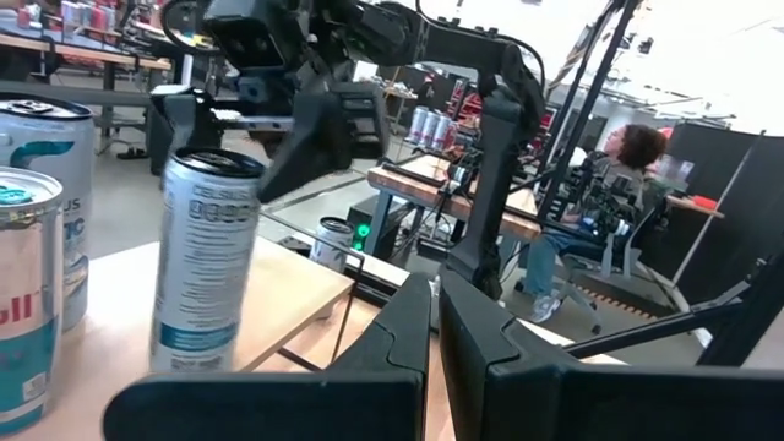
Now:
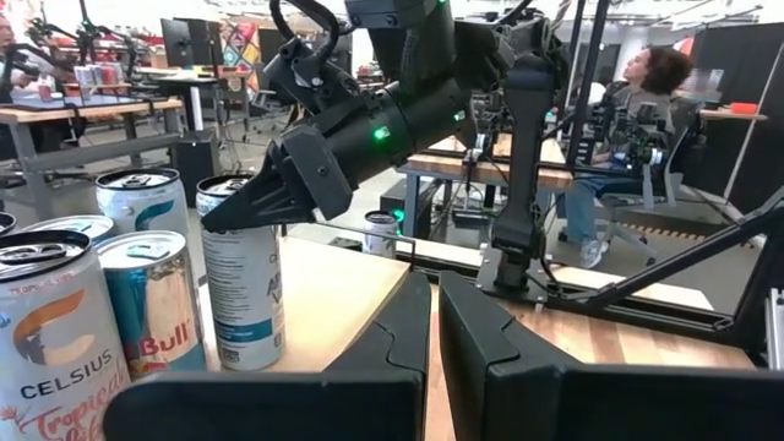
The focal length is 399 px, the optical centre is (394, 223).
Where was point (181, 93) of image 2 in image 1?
[173, 57]
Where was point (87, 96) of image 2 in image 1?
[70, 34]
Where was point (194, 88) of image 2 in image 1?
[188, 56]
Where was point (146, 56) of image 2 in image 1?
[147, 13]
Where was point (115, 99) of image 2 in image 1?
[100, 45]
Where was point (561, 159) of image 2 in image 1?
[533, 211]
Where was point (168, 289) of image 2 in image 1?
[19, 248]
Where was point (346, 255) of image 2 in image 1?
[289, 257]
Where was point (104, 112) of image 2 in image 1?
[84, 54]
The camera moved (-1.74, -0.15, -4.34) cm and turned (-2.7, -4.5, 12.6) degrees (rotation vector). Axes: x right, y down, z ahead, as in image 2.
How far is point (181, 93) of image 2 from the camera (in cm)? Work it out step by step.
Match in image 1: (173, 57)
Lens distortion: small
With the camera's turn undone = (173, 57) rotated by (2.7, 4.5, -12.6) degrees = (177, 90)
Parallax in x = 177 − 181 = -4 px, too small to triangulate
Depth by eye ≈ 368.0 cm
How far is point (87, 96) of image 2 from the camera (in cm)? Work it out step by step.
Match in image 1: (70, 34)
Lens distortion: small
With the camera's turn undone = (70, 34) rotated by (2.7, 4.5, -12.6) degrees = (80, 93)
Parallax in x = 80 − 87 = -7 px, too small to triangulate
Depth by eye ≈ 291.4 cm
